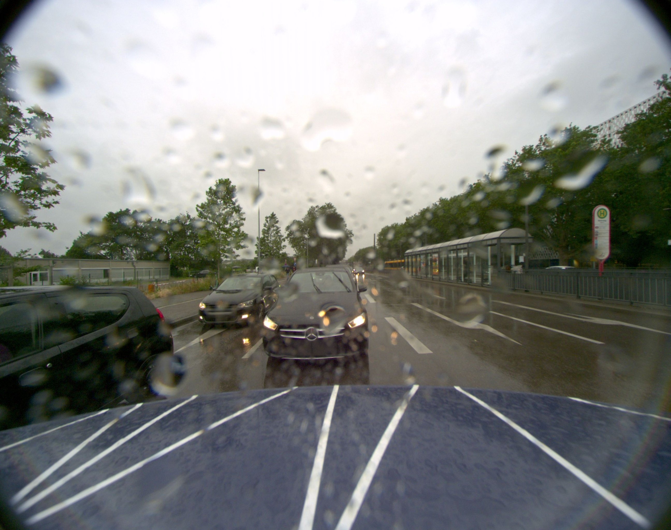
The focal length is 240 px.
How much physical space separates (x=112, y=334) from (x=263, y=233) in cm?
2924

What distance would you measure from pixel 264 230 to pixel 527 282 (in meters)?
28.5

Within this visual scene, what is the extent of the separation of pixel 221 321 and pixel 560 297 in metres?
11.6

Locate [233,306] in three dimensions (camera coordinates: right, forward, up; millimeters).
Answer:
(-2690, 6155, -1020)

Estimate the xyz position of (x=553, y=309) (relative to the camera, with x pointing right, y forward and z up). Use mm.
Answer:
(7135, 7750, -1368)

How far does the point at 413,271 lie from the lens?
25836 mm

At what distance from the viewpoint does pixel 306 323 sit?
3.55m

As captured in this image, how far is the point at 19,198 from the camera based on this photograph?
7.20 meters

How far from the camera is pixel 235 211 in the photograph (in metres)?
19.4

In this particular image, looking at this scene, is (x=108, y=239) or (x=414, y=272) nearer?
(x=414, y=272)

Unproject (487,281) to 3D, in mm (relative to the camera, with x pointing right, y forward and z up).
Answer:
(8763, 13711, -807)

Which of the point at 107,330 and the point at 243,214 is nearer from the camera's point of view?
the point at 107,330

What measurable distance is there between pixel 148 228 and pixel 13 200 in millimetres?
61416

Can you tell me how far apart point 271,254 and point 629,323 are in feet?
100

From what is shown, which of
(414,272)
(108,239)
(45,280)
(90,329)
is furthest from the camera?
(108,239)

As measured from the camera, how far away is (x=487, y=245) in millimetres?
13010

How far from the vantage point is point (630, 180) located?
24.7 meters

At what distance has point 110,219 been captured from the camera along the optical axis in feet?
178

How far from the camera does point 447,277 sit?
57.8 ft

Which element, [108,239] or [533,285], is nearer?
[533,285]

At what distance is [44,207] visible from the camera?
7787 mm

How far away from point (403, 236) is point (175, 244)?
5803 cm

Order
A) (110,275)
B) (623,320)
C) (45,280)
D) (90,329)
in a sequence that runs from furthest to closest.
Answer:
1. (110,275)
2. (45,280)
3. (623,320)
4. (90,329)
